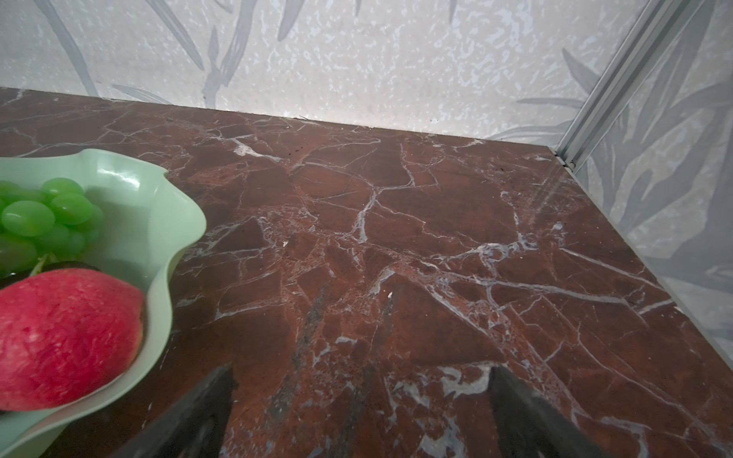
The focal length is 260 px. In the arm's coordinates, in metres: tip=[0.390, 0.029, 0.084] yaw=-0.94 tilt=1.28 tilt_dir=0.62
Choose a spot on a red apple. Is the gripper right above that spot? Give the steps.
Red apple: pixel (70, 312)
Going straight down, the gripper lands at: (346, 429)
Gap right in the image ≈ -0.120 m
Gap up in the image ≈ 0.024 m
Image right, in the arm's axes = (cos(yaw), sin(yaw)) = (cos(-0.94), sin(-0.94)) = (0.590, -0.808)
Image up, in the arm's axes = (-sin(yaw), cos(yaw)) = (0.808, 0.590)
Move = gap right × image right + gap up × image up = -0.120 × (0.590, -0.808) + 0.024 × (0.808, 0.590) = (-0.051, 0.111) m
Goal = tip + move = (0.390, 0.029) + (-0.051, 0.111) = (0.339, 0.140) m
Length of the move = √((-0.051)² + 0.111²) = 0.122 m
Lined up (within 0.02 m)? 0.122 ≥ 0.02, so no
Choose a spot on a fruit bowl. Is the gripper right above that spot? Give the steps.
Fruit bowl: pixel (154, 224)
Going straight down, the gripper lands at: (346, 429)
Gap right in the image ≈ -0.141 m
Gap up in the image ≈ 0.103 m
Image right, in the arm's axes = (cos(yaw), sin(yaw)) = (cos(-0.94), sin(-0.94)) = (0.590, -0.808)
Image up, in the arm's axes = (-sin(yaw), cos(yaw)) = (0.808, 0.590)
Move = gap right × image right + gap up × image up = -0.141 × (0.590, -0.808) + 0.103 × (0.808, 0.590) = (0.000, 0.175) m
Goal = tip + move = (0.390, 0.029) + (0.000, 0.175) = (0.390, 0.204) m
Length of the move = √(0.000² + 0.175²) = 0.175 m
Lined up (within 0.02 m)? 0.175 ≥ 0.02, so no
